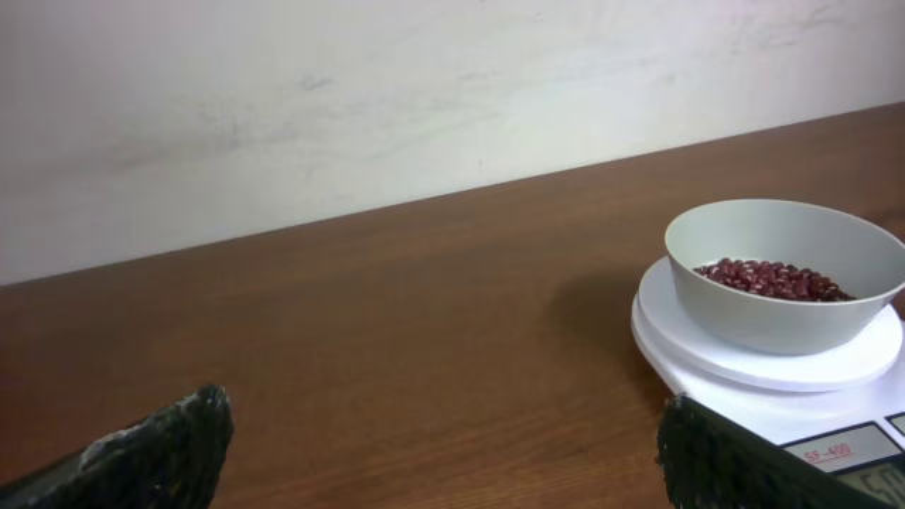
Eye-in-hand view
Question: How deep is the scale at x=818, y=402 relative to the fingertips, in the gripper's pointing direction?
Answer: 11.7 centimeters.

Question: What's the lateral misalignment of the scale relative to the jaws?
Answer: Right 19.9 centimeters.

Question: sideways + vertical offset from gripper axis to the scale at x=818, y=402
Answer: Right 19.9 centimeters; down 10.8 centimeters.

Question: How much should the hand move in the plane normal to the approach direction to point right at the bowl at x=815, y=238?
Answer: Right 23.9 centimeters; down 4.9 centimeters.

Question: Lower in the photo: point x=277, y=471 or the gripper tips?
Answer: Point x=277, y=471.

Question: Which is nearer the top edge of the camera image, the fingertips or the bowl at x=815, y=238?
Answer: The bowl at x=815, y=238.

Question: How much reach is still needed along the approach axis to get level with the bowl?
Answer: 20.5 centimeters.

